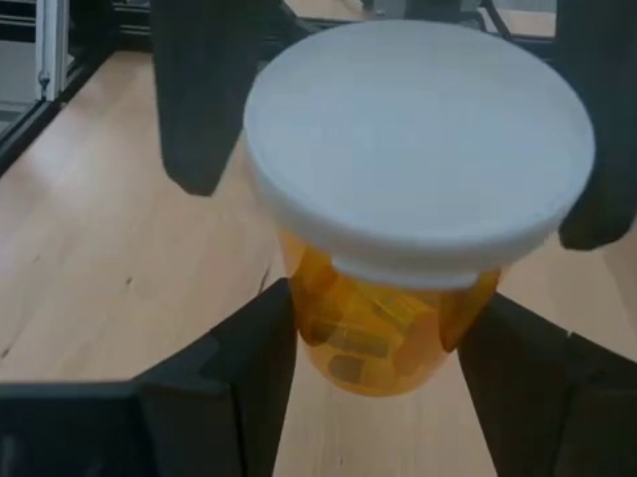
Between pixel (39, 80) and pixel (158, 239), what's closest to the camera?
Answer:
pixel (158, 239)
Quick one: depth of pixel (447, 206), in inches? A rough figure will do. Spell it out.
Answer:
two inches
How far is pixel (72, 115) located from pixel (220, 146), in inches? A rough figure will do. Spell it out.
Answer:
fifteen inches
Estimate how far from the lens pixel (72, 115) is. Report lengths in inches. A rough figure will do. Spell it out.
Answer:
sixteen inches
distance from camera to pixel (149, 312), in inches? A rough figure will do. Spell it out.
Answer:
eleven inches
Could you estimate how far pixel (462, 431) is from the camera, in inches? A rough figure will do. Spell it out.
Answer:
nine inches
